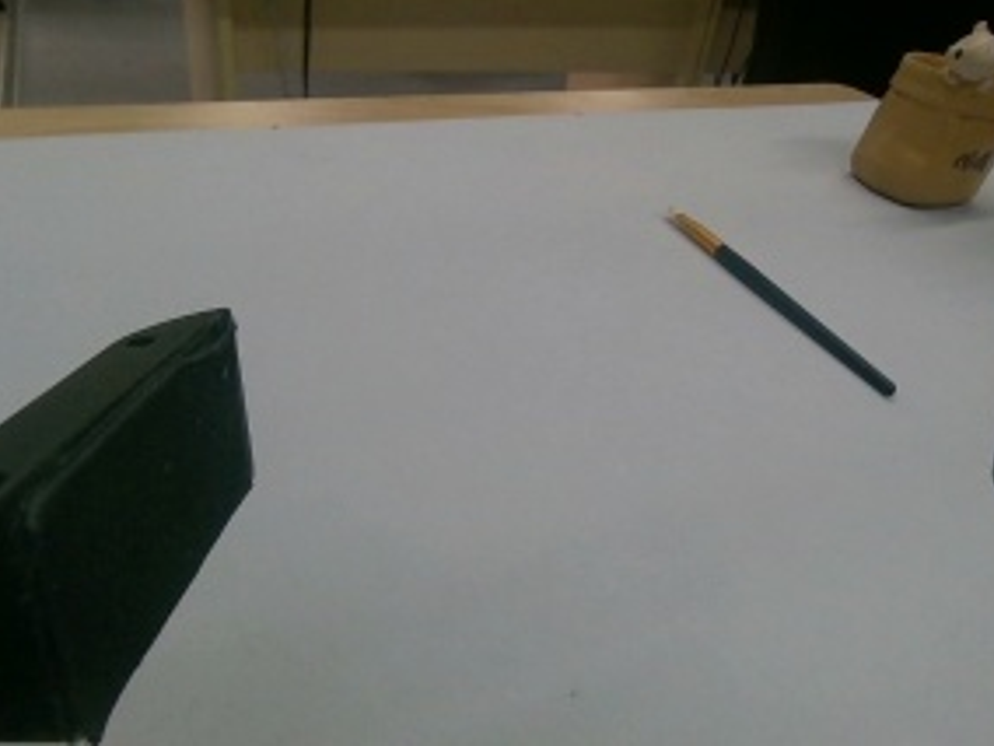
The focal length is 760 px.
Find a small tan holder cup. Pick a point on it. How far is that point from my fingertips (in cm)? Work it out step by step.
Where the fingertips would meet: pixel (611, 369), depth ≈ 11.2 cm
Small tan holder cup: pixel (925, 152), depth ≈ 44.2 cm
Ahead = object depth - fingertip depth = 44.2 - 11.2 = 33.0 cm
Right of the fingertips ≈ 21.6 cm
Down from the fingertips ≈ -10.7 cm
Straight-line distance = √(ahead² + right² + down²) = √(33.0² + 21.6² + (-10.7)²) = 40.9 cm
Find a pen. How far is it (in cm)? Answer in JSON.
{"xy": [684, 222], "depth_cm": 37.9}
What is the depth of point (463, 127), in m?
0.456
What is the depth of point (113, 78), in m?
2.280
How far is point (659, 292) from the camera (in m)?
0.328
